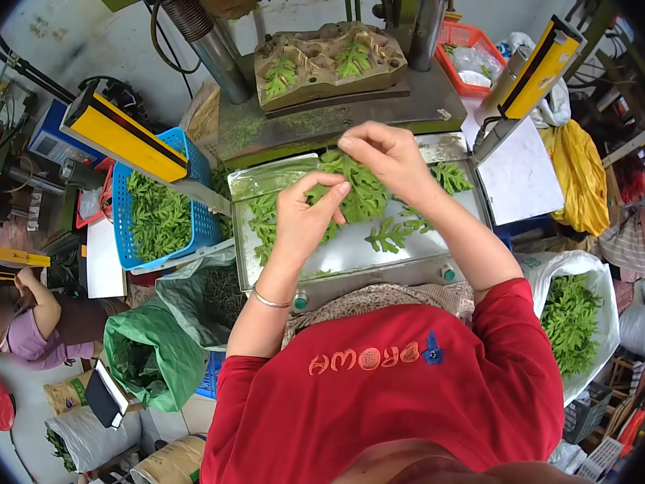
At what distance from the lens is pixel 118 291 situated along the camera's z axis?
2.014 ft

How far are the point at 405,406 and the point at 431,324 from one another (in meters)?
0.11

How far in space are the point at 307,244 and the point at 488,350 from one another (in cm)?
23.9

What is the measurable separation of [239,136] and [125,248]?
1.595 ft

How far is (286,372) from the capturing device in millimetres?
242

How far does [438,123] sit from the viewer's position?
38.0 cm

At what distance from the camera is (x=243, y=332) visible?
0.32 m

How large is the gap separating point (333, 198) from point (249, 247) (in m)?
0.28

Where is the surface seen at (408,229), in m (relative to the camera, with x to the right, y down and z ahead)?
(0.164, -0.024, 0.456)

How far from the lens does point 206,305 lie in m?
0.82

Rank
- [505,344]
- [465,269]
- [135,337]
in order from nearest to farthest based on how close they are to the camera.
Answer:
[505,344], [465,269], [135,337]

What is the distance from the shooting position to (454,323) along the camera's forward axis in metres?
0.25

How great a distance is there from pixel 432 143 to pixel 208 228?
58.3cm

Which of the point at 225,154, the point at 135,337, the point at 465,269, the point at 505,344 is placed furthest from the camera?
the point at 135,337

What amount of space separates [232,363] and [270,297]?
0.12 metres

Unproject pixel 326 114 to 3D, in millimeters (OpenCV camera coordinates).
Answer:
(8, -223, 393)

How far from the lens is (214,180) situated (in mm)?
753

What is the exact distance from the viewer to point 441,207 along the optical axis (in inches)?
9.72

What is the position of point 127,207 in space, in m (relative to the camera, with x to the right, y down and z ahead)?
(-0.598, -0.107, 0.584)

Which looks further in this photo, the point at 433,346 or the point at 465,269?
the point at 465,269

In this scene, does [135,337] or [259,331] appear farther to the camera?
[135,337]

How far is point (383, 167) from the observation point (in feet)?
0.78

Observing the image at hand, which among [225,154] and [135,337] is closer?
[225,154]
